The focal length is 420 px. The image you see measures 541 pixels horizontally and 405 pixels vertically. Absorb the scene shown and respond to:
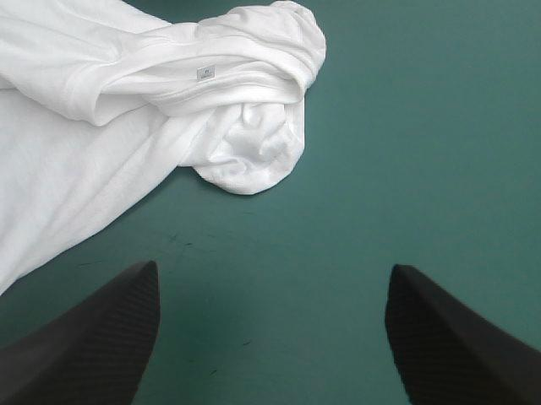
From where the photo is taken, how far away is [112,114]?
0.344 m

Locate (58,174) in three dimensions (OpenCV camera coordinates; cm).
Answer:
(-16.6, -0.7, 33.2)

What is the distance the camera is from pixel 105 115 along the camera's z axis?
341 mm

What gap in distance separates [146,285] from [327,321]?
26.9 centimetres

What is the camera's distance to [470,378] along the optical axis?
0.252ft

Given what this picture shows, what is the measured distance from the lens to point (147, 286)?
0.360 feet

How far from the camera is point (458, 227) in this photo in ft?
1.292

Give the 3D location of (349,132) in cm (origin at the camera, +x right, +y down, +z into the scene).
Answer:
(7.6, -4.9, 39.9)

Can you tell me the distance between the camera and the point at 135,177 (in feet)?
1.098

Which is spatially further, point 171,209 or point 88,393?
point 171,209

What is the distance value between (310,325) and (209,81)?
21.9 centimetres

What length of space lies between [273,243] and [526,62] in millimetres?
346

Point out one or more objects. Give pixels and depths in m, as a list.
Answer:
- collar (206, 72): 0.359 m

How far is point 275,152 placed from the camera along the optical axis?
366mm

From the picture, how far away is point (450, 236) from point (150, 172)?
27.5 centimetres

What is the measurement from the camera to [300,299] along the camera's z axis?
1.148 ft

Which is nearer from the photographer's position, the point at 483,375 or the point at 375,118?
the point at 483,375

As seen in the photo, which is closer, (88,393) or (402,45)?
(88,393)
